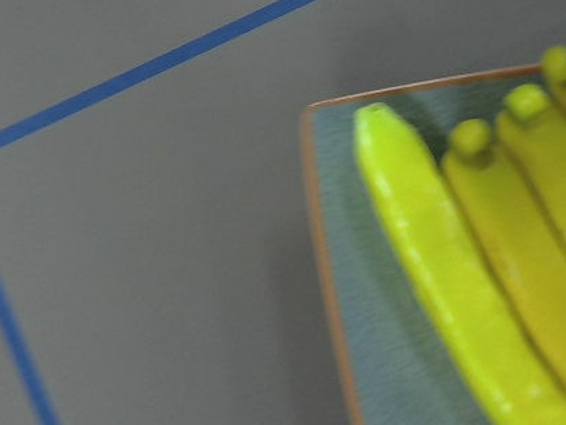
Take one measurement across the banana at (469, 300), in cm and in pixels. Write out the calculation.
Real span ≈ 3.2 cm
Opposite edges: (432, 323), (495, 285)
Apparent span = sqrt((495 - 432)^2 + (323 - 285)^2) = 74 px
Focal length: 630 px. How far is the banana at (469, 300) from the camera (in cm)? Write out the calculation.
Distance = focal length * real span / apparent span = 630 * 3.2 / 74 = 27.2 cm
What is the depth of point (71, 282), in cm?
37.1
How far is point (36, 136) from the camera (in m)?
0.39
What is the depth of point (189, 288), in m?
0.37
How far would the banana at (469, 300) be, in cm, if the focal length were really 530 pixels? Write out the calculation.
Distance = focal length * real span / apparent span = 530 * 3.2 / 74 = 22.9 cm
